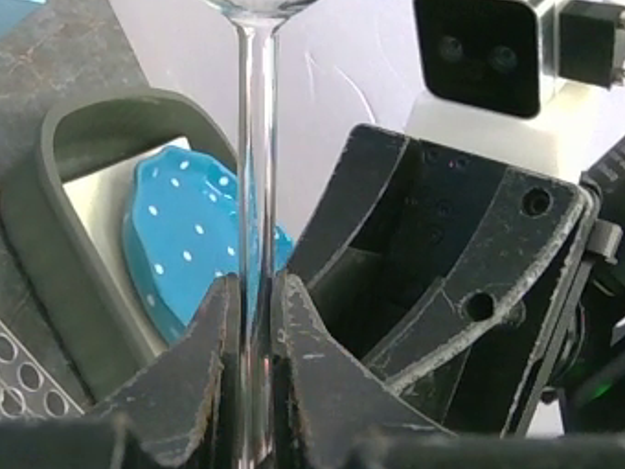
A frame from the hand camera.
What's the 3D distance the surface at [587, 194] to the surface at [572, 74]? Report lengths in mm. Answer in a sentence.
Measured point to point, the surface at [587, 194] and the surface at [572, 74] are 40 millimetres apart.
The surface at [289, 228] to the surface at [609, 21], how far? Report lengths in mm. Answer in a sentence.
Taking depth into account, the surface at [289, 228] and the surface at [609, 21] are 505 millimetres apart.
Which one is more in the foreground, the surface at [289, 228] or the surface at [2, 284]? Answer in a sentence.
Comparing the surface at [289, 228] with the surface at [2, 284], the nearer to the camera is the surface at [2, 284].
